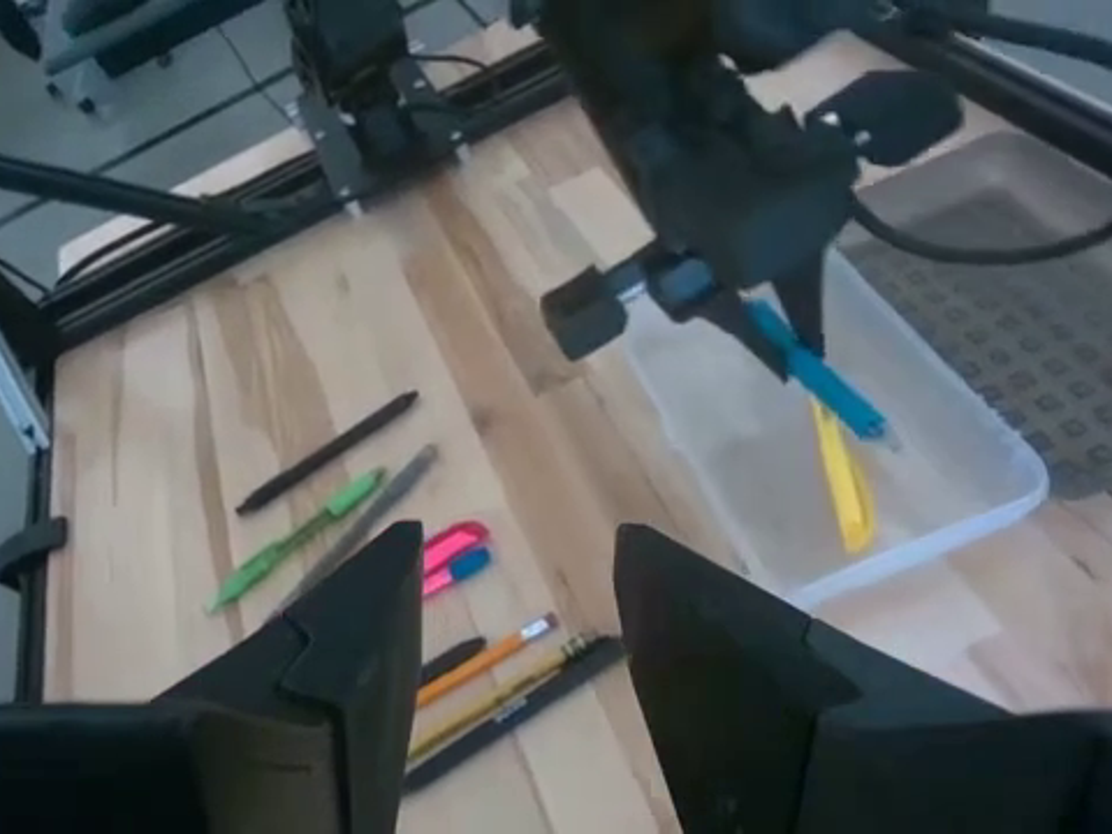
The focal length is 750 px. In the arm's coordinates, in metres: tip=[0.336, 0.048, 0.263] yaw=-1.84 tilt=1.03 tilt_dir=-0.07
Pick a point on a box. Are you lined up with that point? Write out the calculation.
Box: pixel (969, 473)
Where the gripper would land if lowered straight down: below the picture
Offset right in the picture: about 0.168 m
Offset up in the picture: about 0.150 m
Picture right, in the arm's axes = (cos(yaw), sin(yaw)) = (cos(-1.84), sin(-1.84)) = (-0.266, -0.964)
Picture up, in the arm's axes = (-sin(yaw), cos(yaw)) = (0.964, -0.266)
Move = offset right * picture right + offset up * picture up = 0.168 * (-0.266, -0.964) + 0.150 * (0.964, -0.266) = (0.100, -0.202) m
Goal = tip + move = (0.336, 0.048) + (0.100, -0.202) = (0.436, -0.154) m
Distance to move = sqrt(0.100^2 + (-0.202)^2) = 0.225 m
Lined up (within 0.02 m)? 0.225 >= 0.02, so no
